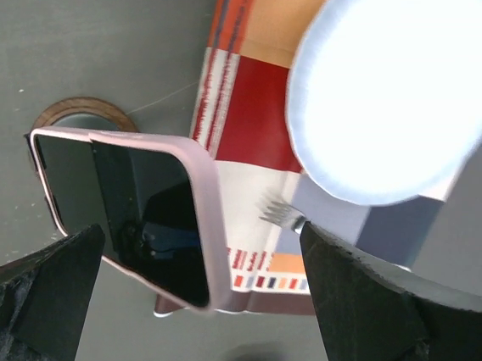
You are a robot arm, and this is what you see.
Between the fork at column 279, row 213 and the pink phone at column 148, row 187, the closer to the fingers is the pink phone.
